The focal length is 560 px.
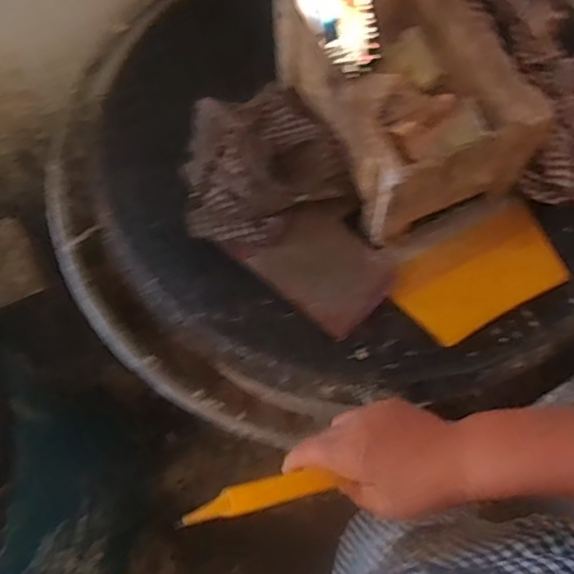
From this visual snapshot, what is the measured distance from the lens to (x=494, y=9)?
63.0 centimetres

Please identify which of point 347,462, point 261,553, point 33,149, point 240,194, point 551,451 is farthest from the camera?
point 261,553

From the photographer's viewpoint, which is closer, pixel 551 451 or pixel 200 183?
pixel 551 451

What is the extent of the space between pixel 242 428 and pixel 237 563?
69.7cm

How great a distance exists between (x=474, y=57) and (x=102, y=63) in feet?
1.58

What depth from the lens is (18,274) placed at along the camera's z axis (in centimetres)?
112.9

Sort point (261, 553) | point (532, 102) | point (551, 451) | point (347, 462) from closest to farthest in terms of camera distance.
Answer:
point (551, 451) < point (347, 462) < point (532, 102) < point (261, 553)

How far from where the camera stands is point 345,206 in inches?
23.54

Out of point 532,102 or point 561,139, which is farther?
point 561,139

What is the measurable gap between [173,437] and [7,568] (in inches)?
23.31

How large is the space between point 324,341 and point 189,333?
0.465 feet

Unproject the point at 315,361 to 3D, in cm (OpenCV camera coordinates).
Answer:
(2.9, 7.7, 57.5)

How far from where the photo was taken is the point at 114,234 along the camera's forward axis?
2.125 ft

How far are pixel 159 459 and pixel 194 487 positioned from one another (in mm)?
99

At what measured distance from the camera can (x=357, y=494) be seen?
0.41 meters

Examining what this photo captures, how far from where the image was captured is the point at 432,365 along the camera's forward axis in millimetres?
564

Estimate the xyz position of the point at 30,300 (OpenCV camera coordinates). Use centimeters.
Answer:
(-52.3, 2.8, 114.1)

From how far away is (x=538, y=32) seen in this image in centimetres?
64.8

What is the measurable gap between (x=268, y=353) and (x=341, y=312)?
85 mm

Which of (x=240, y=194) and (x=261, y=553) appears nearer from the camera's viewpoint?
(x=240, y=194)

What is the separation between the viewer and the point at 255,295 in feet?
1.92

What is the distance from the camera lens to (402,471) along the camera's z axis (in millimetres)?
378

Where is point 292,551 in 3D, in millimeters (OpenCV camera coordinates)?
(12, 550, 1164)
